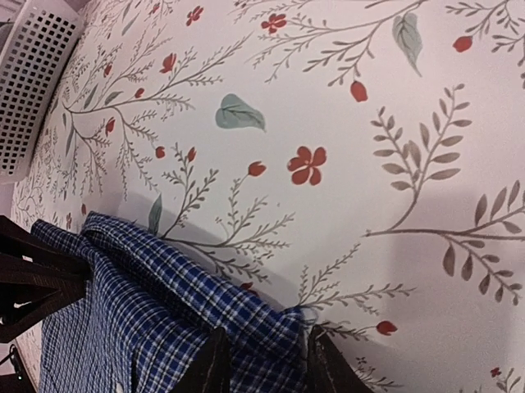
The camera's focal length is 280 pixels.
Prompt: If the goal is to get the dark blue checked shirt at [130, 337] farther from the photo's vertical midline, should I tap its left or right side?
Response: right

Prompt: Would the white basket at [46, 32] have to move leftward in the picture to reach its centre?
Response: no

